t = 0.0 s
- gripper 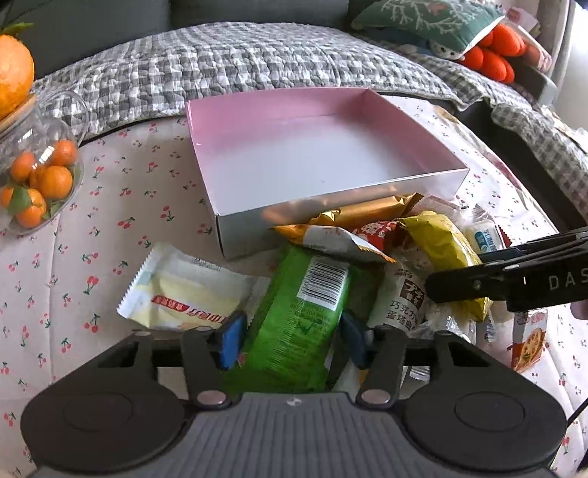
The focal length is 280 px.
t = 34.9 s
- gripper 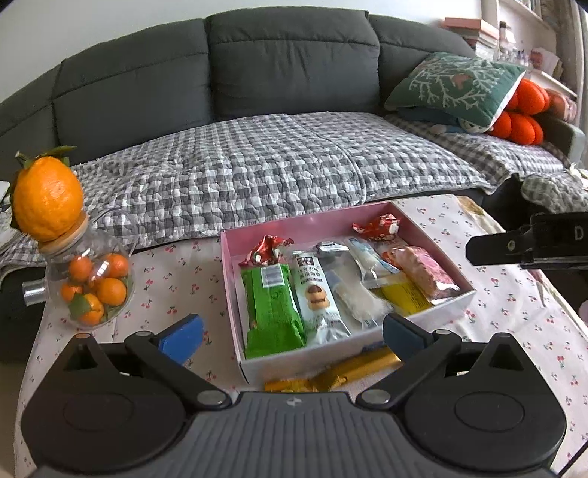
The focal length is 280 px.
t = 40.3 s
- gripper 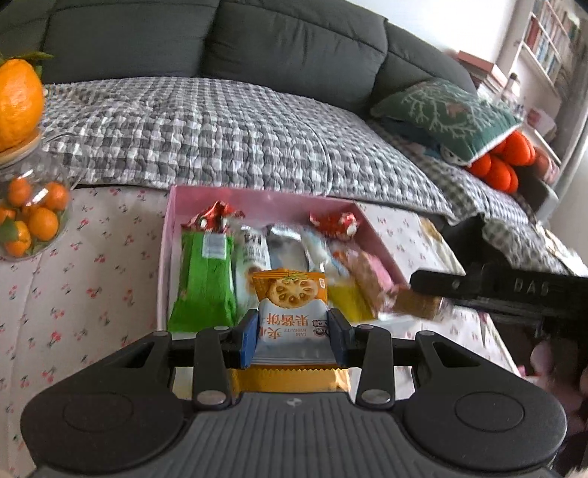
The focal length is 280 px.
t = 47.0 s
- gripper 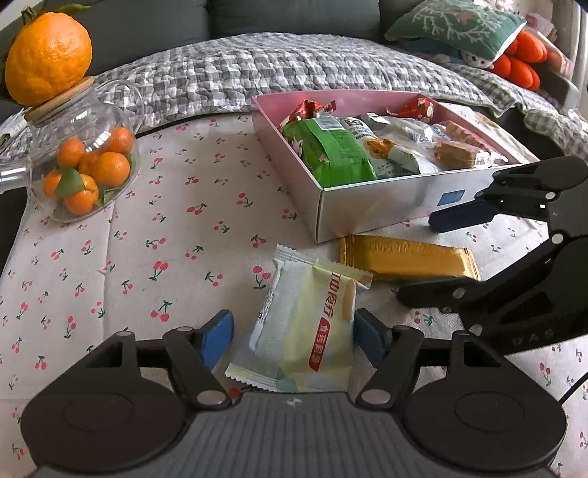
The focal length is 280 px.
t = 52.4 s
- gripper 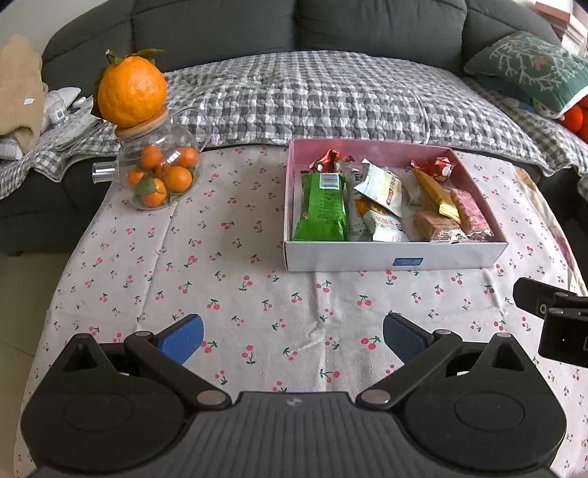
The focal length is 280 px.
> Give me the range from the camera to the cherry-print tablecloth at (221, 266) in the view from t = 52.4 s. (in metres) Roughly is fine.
0.30 m.
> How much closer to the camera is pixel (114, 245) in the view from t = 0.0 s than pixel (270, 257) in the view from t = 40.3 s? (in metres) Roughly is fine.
0.10 m.
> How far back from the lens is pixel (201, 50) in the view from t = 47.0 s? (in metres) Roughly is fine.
0.44 m.
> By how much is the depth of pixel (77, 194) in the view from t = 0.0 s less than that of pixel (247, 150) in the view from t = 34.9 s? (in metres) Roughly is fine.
0.27 m.
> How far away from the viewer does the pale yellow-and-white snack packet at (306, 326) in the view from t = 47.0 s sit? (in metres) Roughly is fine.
0.14 m.
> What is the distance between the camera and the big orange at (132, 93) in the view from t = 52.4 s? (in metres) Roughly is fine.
0.26 m.
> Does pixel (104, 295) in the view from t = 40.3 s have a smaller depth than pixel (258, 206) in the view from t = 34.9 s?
Yep.
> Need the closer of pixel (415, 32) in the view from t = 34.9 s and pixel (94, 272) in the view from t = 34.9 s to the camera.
Pixel (94, 272) in the view from t = 34.9 s.
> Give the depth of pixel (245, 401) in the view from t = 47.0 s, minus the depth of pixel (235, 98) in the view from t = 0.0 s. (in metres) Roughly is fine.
-0.23 m.
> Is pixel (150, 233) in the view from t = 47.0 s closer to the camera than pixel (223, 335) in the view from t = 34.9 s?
Yep.
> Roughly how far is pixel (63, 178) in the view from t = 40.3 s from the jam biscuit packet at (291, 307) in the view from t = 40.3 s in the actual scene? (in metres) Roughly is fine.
0.33 m.
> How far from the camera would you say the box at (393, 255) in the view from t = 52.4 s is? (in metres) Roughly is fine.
0.26 m.
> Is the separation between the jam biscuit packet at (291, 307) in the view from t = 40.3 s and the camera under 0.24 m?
Yep.
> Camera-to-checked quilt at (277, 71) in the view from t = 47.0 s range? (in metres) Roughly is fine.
0.34 m.
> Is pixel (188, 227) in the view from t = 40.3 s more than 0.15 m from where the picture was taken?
Yep.
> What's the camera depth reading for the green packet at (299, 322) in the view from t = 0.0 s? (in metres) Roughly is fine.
0.13 m.
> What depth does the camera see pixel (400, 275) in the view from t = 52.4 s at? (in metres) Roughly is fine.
0.28 m.
